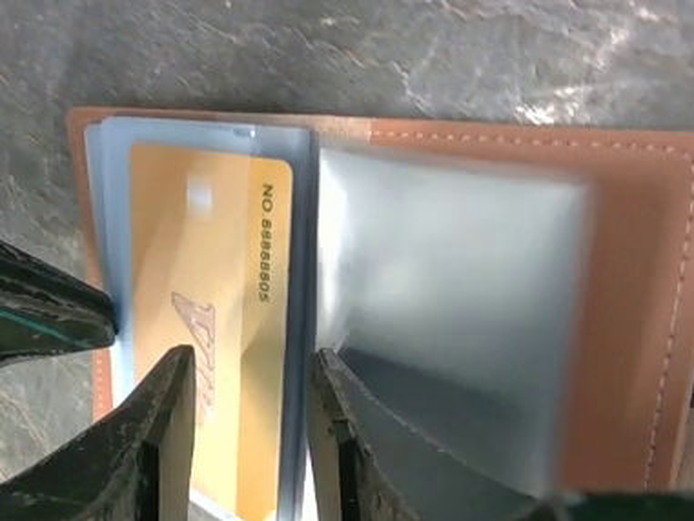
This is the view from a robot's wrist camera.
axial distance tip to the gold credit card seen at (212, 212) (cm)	3.1
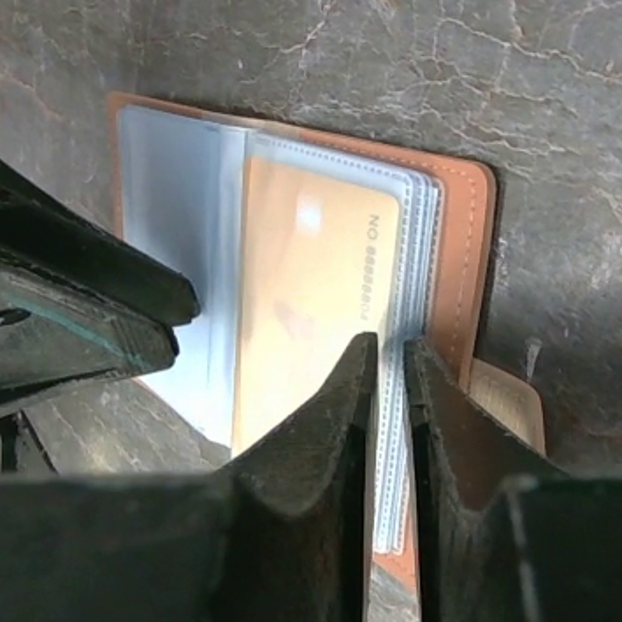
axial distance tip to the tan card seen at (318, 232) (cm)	3.4
